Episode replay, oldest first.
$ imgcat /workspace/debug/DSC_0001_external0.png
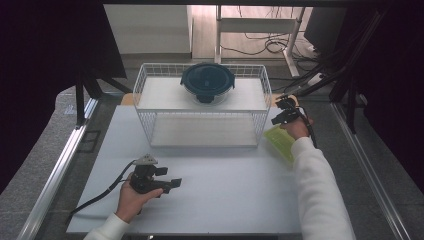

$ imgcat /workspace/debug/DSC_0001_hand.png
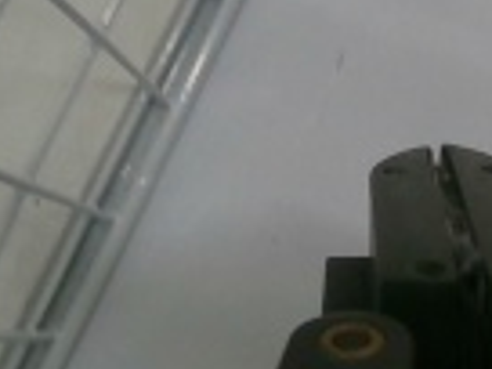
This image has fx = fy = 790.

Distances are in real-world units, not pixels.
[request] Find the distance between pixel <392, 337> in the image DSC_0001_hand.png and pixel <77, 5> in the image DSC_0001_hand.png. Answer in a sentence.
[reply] The distance separating pixel <392, 337> in the image DSC_0001_hand.png and pixel <77, 5> in the image DSC_0001_hand.png is roughly 11.3 centimeters.
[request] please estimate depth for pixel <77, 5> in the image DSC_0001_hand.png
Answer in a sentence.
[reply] The camera is separated from pixel <77, 5> in the image DSC_0001_hand.png by 16.3 centimeters.
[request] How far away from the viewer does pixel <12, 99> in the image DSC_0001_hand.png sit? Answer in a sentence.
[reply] The camera is separated from pixel <12, 99> in the image DSC_0001_hand.png by 16.2 centimeters.
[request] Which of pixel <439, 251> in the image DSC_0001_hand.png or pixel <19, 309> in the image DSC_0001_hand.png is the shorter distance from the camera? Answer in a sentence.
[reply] Of pixel <19, 309> in the image DSC_0001_hand.png and pixel <439, 251> in the image DSC_0001_hand.png, the one nearer the lens is pixel <439, 251> in the image DSC_0001_hand.png.
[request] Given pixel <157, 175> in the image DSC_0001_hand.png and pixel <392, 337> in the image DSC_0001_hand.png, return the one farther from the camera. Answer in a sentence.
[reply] Given pixel <157, 175> in the image DSC_0001_hand.png and pixel <392, 337> in the image DSC_0001_hand.png, the farther one from the lens is pixel <157, 175> in the image DSC_0001_hand.png.
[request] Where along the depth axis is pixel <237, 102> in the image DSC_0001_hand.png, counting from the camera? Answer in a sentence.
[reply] The camera is separated from pixel <237, 102> in the image DSC_0001_hand.png by 16.7 centimeters.
